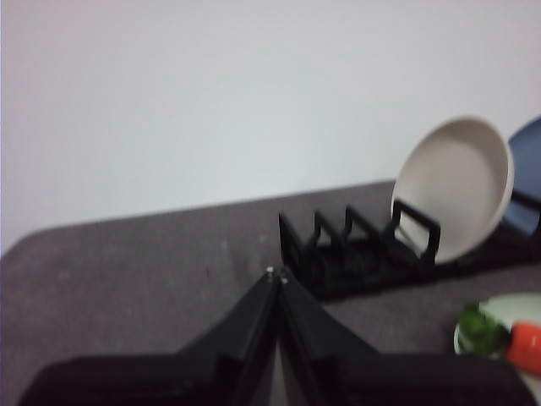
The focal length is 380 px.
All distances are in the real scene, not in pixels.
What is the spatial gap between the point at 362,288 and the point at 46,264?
49.5cm

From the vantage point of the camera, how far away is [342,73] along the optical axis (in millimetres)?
769

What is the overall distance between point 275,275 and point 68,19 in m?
0.710

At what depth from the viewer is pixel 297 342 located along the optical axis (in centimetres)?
8.7

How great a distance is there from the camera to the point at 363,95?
79.4 cm

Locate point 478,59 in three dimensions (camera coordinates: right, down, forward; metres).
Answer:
(0.426, -0.305, 0.816)

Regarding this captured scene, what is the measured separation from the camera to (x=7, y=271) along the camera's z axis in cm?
60.5

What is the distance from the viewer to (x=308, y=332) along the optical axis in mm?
87

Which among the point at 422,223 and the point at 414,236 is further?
the point at 414,236

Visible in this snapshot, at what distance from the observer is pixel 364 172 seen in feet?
2.826

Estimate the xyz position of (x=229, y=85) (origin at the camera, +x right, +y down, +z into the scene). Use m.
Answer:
(-0.090, -0.225, 0.734)

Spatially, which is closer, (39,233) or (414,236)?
(414,236)

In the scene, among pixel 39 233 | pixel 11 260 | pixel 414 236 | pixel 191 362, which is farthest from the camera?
pixel 39 233

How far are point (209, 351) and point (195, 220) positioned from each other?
2.223 ft

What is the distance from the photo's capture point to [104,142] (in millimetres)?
726

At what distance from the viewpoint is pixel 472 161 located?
50.1 cm

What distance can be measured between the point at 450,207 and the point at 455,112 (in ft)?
1.394

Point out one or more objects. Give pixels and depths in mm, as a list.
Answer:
- rack (355, 255): 509 mm
